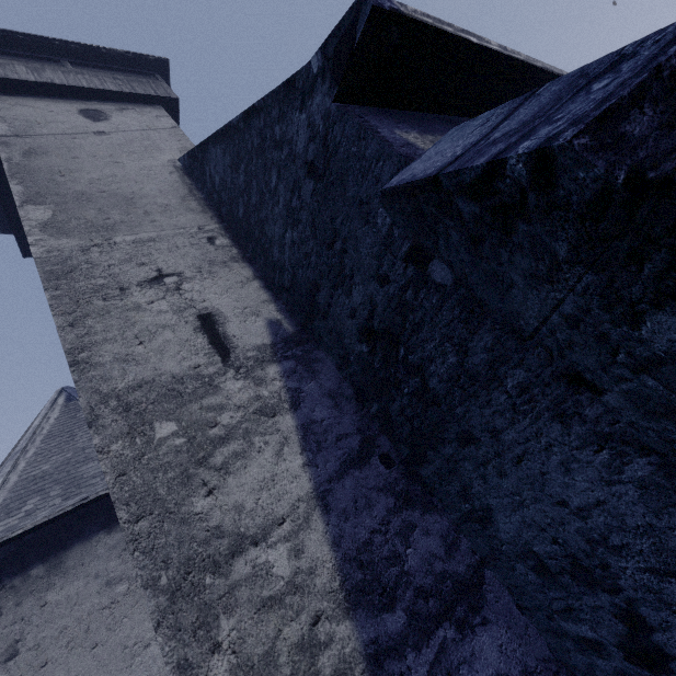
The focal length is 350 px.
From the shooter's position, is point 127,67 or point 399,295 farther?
point 127,67

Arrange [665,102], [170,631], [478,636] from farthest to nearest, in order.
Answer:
[478,636] > [170,631] > [665,102]

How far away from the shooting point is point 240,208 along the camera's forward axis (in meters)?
4.98

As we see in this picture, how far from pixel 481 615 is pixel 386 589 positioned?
2.76 feet

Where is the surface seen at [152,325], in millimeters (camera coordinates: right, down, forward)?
(-2074, -136, 3910)

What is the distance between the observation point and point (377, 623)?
2694 mm

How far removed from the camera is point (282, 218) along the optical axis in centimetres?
416

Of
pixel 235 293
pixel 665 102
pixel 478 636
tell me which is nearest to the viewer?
pixel 665 102

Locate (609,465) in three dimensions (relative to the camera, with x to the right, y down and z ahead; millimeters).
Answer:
(1624, 759, 2113)

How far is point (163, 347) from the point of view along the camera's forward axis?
3764 millimetres

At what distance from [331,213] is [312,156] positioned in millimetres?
569

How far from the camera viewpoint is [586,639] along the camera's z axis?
2.61 metres

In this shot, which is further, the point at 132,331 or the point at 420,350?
the point at 132,331

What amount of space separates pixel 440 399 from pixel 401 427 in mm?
710

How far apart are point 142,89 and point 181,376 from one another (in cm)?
774

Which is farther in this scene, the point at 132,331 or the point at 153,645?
the point at 153,645

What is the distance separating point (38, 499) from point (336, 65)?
26.0 ft

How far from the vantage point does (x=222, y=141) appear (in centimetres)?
479

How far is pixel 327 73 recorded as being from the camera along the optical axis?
115 inches

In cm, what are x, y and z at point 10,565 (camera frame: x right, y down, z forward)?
(-498, 346, 533)

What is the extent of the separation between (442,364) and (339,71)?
2516mm

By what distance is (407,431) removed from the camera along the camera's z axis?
3.52 m

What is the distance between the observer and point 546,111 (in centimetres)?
136
